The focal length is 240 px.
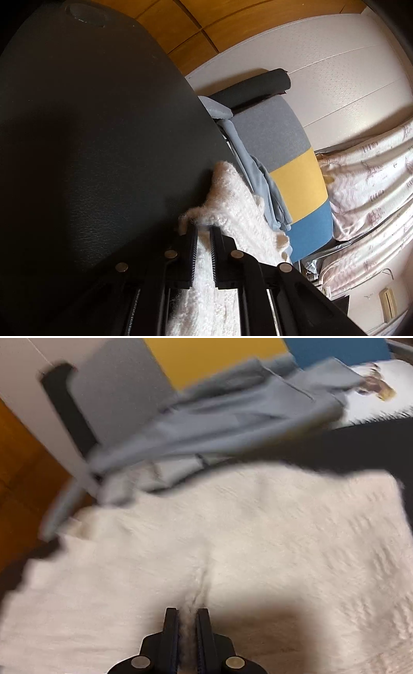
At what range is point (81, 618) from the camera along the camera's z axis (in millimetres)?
153

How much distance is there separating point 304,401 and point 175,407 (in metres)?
0.371

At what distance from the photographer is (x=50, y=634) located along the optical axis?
0.513ft

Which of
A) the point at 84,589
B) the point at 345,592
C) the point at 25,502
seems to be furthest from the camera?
the point at 25,502

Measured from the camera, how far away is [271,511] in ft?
0.516

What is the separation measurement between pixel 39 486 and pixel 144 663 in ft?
4.634

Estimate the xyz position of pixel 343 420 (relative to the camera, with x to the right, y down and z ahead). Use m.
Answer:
(0.293, -0.197, 0.434)

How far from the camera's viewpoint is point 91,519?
10.44 inches

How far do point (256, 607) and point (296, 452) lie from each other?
18.8 cm

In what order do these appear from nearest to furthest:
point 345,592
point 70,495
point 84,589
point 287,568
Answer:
point 345,592 → point 287,568 → point 84,589 → point 70,495

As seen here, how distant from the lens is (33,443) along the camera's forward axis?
1143mm

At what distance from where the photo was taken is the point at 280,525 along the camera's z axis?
0.145m

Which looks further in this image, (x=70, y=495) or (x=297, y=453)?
(x=70, y=495)

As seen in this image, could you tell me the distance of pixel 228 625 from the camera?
0.111 metres

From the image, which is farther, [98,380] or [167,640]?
[98,380]

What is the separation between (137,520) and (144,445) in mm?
490

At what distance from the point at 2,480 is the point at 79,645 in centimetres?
124.5

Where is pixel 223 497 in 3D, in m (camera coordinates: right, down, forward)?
(0.013, -0.007, 0.190)

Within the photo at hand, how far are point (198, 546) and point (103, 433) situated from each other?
0.868 meters

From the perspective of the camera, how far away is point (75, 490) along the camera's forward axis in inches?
27.71

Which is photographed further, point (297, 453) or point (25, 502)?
point (25, 502)

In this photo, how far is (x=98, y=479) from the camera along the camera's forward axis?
79.8cm

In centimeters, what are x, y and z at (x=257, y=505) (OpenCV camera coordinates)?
(3.6, -0.1, 16.8)
